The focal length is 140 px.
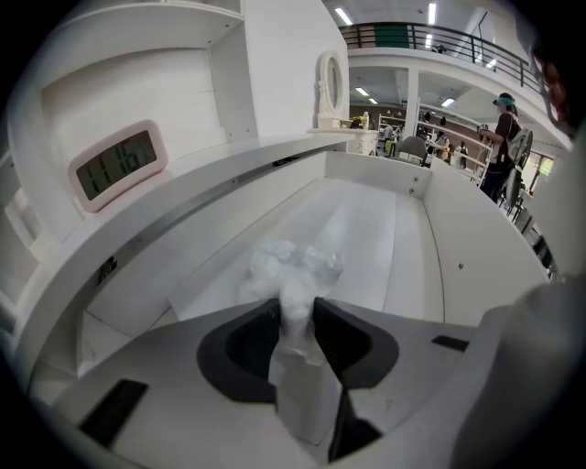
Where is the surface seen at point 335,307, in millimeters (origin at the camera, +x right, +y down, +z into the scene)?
(26, 47, 81)

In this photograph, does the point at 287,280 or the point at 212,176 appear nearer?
the point at 212,176

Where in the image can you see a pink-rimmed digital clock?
[118,165]

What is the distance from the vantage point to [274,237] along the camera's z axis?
191 millimetres

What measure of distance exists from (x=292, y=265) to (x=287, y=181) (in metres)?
0.199

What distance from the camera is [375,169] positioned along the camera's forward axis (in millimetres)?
315

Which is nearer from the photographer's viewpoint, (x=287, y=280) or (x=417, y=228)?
(x=287, y=280)

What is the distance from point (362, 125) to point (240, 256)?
182.2 cm

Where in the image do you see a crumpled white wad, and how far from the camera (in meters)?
(291, 274), 0.109 meters

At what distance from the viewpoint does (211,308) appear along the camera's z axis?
0.115 metres

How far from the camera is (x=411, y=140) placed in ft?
4.820

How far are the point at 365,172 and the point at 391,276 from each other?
12.05 inches

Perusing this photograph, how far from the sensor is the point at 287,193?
27.6 cm

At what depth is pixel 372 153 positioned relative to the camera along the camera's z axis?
4.785 feet

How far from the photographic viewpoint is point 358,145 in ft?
2.905

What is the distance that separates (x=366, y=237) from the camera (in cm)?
18.2

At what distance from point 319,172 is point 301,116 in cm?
92.6

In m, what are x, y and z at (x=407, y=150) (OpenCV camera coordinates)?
(1.689, -1.268, 1.546)

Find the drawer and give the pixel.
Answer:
(475, 267)

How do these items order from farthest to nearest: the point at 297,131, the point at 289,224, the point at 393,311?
the point at 297,131
the point at 289,224
the point at 393,311
